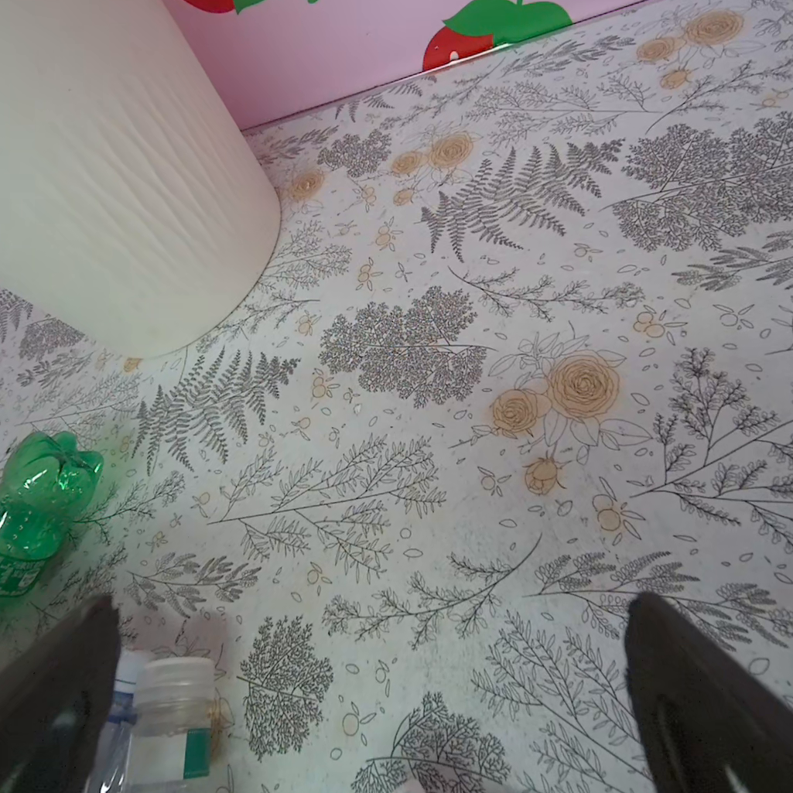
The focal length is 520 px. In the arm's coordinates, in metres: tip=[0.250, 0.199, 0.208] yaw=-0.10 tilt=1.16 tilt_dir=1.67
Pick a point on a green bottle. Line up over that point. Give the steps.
Green bottle: pixel (12, 539)
Where the gripper would land: (541, 701)
Gap right in the picture ≈ -0.331 m
Gap up in the picture ≈ 0.094 m
Picture right, in the arm's axes = (cos(yaw), sin(yaw)) = (cos(-0.10), sin(-0.10)) = (0.995, -0.100)
Picture up, in the arm's axes = (-sin(yaw), cos(yaw)) = (0.100, 0.995)
Move = gap right × picture right + gap up × picture up = -0.331 × (0.995, -0.100) + 0.094 × (0.100, 0.995) = (-0.320, 0.127) m
New position = tip + move = (0.250, 0.199) + (-0.320, 0.127) = (-0.070, 0.326) m
Length of the move = √((-0.320)² + 0.127²) = 0.344 m
Already lined up (within 0.02 m)? 0.344 ≥ 0.02, so no
